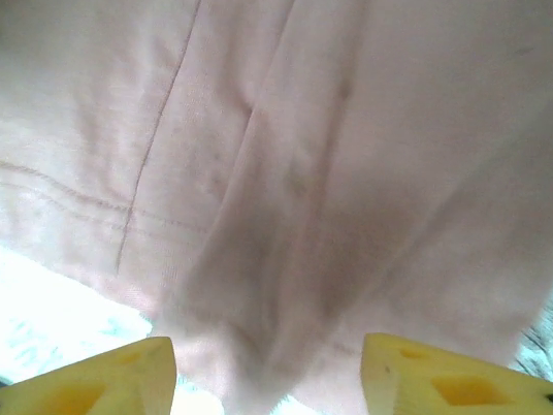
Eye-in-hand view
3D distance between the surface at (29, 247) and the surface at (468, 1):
16.8 cm
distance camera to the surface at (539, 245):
13.7 cm
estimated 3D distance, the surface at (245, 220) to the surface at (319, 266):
3.0 cm
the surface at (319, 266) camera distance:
13.8 cm
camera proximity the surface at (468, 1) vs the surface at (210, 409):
The surface at (468, 1)
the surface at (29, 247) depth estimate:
13.9 cm
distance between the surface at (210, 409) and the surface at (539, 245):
12.8 cm
